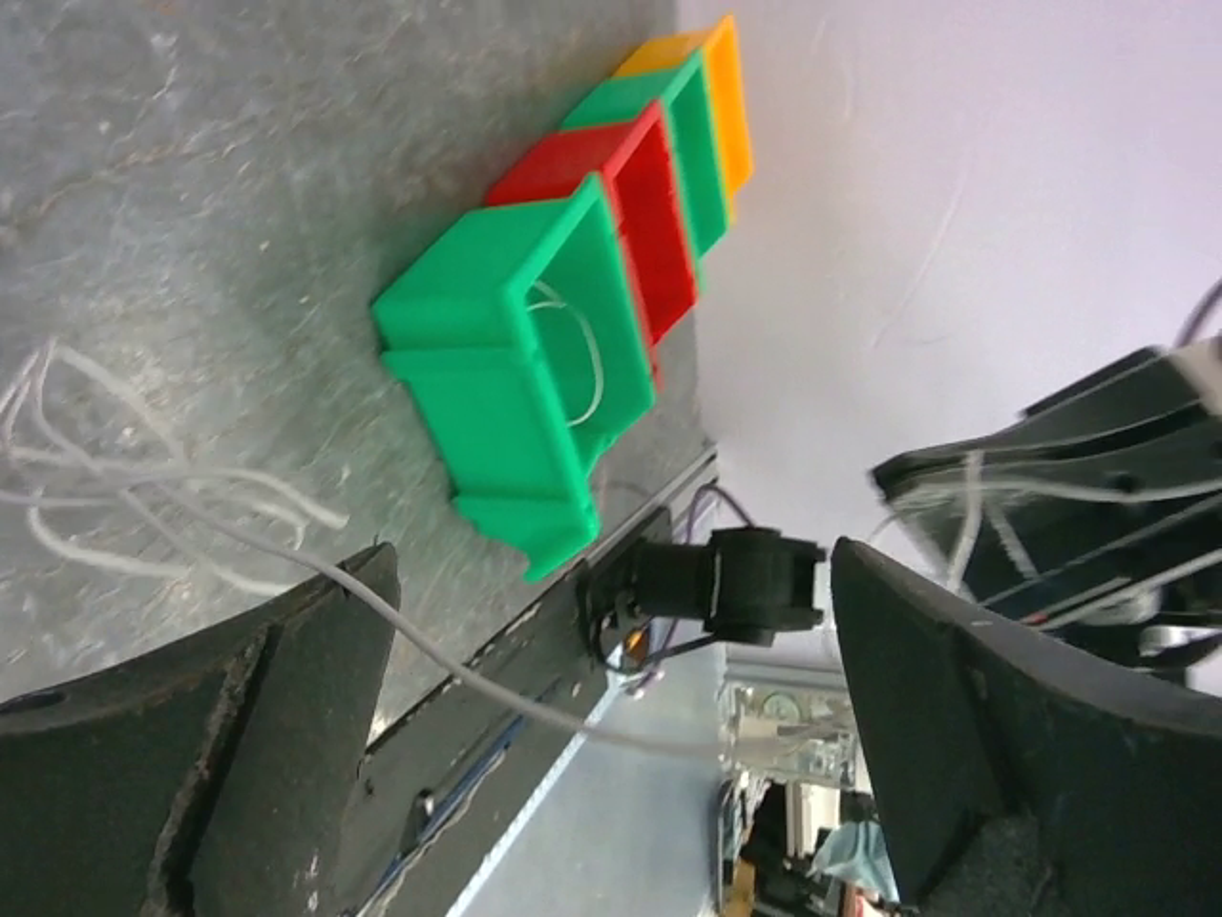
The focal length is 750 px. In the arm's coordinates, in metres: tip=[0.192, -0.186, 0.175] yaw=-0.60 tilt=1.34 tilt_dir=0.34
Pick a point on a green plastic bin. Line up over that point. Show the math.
Green plastic bin: at (499, 371)
Spot straight below the gripper: (62, 539)
Error right in the picture ≈ 0.139 m
Error up in the picture ≈ 0.064 m
Picture right, in the arm's axes = (cos(yaw), sin(yaw)) = (cos(-0.60), sin(-0.60)) = (0.825, -0.565)
Picture up, in the arm's axes = (-sin(yaw), cos(yaw)) = (0.565, 0.825)
Move = error right × picture right + error up × picture up = 0.139 × (0.825, -0.565) + 0.064 × (0.565, 0.825) = (0.151, -0.026) m
New position = tip + move = (0.192, -0.186) + (0.151, -0.026) = (0.343, -0.212) m
Length of the move = √(0.151² + (-0.026)²) = 0.153 m
Lined up before the move (within 0.02 m)? 0.153 ≥ 0.02, so no
